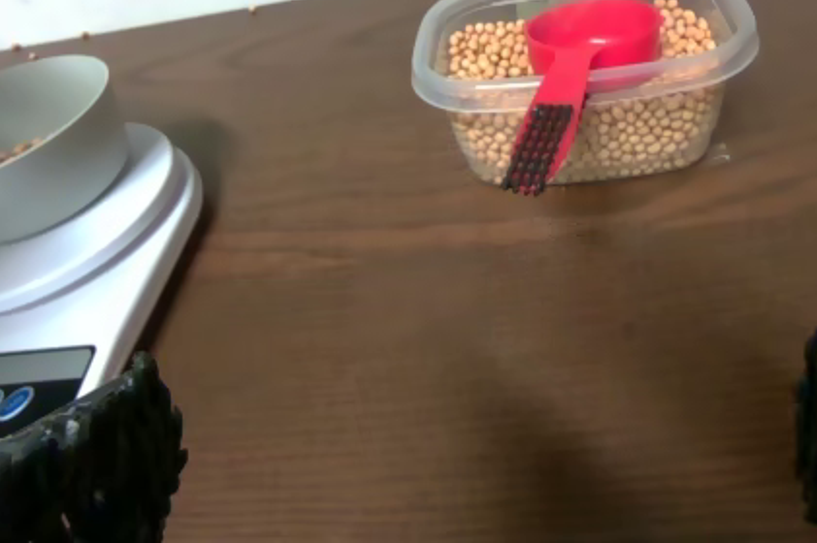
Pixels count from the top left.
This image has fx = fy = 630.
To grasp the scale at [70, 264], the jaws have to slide left.
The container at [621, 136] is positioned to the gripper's right.
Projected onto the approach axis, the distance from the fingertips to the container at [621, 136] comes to 21 cm.
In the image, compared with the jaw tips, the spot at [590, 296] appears higher.
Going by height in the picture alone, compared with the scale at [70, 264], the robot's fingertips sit lower.
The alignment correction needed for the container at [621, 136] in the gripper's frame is 7 cm to the right and 3 cm down.
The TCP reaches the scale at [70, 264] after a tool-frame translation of 19 cm to the left, 8 cm down and 18 cm forward.
